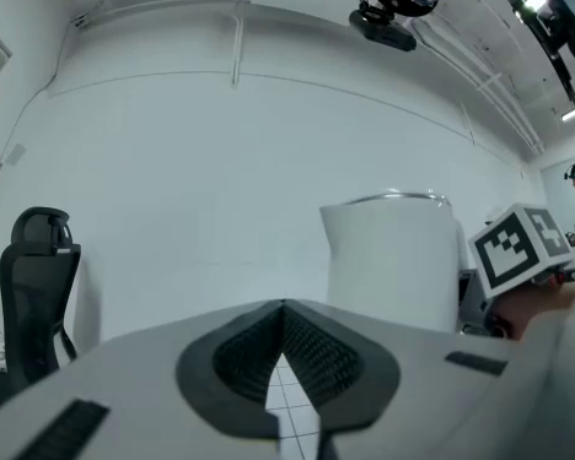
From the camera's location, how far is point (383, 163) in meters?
1.08

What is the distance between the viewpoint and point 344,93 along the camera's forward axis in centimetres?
106.8

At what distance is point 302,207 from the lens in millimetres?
933

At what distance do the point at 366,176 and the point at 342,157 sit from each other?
190mm

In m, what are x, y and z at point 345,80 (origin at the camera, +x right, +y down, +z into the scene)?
(0.446, -1.104, 1.087)

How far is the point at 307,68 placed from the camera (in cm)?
102.2

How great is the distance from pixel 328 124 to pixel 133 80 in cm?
131.1

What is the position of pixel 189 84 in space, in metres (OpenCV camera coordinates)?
(-0.589, -0.869, 0.829)

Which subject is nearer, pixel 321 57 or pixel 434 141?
pixel 321 57

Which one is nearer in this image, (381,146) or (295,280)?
(295,280)

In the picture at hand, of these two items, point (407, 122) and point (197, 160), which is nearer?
point (197, 160)

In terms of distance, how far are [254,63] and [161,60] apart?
65.1 centimetres

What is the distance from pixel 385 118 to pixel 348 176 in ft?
2.11

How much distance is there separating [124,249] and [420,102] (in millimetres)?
2482

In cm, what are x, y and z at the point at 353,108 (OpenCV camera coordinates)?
(45.8, -82.2, 106.9)

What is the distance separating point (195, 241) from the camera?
2.631 feet

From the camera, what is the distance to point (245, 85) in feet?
2.98

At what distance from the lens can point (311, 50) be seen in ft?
3.44

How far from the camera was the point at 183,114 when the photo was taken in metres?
0.82

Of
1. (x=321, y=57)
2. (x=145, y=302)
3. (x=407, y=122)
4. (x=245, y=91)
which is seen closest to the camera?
(x=145, y=302)

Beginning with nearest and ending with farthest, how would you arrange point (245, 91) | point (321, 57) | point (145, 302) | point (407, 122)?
point (145, 302) → point (245, 91) → point (321, 57) → point (407, 122)

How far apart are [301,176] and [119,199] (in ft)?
3.10

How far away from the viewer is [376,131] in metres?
1.10
